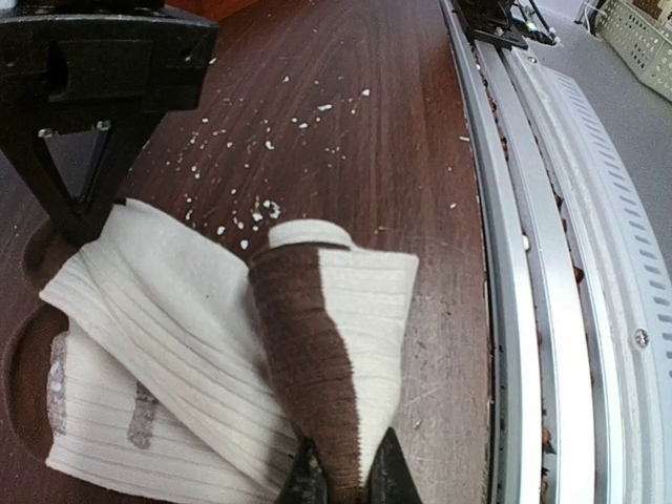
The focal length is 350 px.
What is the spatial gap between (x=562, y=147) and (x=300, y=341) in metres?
0.222

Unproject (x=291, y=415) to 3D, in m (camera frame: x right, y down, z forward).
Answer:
(-0.014, 0.040, 0.087)

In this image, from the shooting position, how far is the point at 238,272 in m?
0.124

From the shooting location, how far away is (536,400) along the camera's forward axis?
0.119 m

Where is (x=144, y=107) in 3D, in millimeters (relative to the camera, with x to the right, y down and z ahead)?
(-57, -44, 83)

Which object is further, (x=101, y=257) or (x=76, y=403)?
(x=101, y=257)

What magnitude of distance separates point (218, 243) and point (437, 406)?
0.107m

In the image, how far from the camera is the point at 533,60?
27.8 centimetres

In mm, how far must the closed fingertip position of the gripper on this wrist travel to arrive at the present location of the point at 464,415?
48

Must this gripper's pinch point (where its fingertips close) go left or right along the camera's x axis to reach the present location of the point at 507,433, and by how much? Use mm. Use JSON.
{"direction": "right", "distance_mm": 61}

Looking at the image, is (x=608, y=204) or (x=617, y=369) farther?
(x=608, y=204)

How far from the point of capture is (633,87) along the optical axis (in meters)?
0.318

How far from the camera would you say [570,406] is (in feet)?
0.387

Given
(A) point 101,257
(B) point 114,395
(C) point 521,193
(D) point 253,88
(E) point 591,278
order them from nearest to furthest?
(B) point 114,395, (A) point 101,257, (E) point 591,278, (C) point 521,193, (D) point 253,88

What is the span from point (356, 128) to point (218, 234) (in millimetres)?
97

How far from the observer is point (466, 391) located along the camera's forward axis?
0.120 meters

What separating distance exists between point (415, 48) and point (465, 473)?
0.294 meters

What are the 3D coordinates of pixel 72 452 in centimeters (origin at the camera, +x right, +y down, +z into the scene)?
(-9.6, 6.7, 8.6)

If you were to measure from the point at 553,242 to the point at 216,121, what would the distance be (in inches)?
7.65

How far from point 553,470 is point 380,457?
0.090 meters

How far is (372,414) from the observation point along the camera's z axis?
0.079 metres

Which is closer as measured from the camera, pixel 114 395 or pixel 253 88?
pixel 114 395

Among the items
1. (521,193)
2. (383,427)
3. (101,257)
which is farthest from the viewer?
(521,193)

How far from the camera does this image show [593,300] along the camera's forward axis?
0.475ft

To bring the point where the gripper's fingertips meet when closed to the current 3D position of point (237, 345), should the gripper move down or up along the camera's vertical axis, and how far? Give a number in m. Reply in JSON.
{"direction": "up", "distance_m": 0.024}

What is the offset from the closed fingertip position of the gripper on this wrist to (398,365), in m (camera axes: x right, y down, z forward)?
(0.014, -0.023, 0.002)

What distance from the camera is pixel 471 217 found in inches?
6.41
